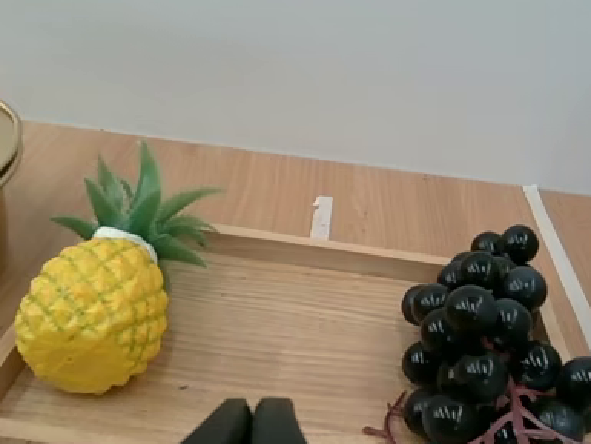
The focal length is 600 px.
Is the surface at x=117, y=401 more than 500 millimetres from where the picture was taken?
No

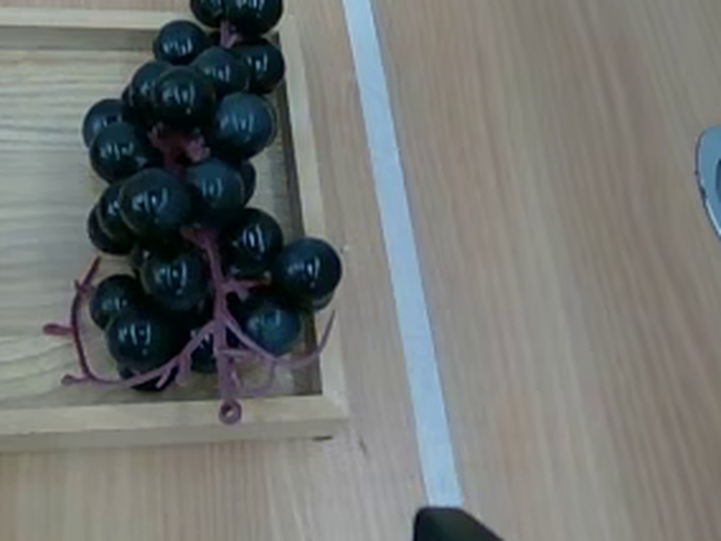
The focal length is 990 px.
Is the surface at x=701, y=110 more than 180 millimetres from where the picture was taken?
Yes

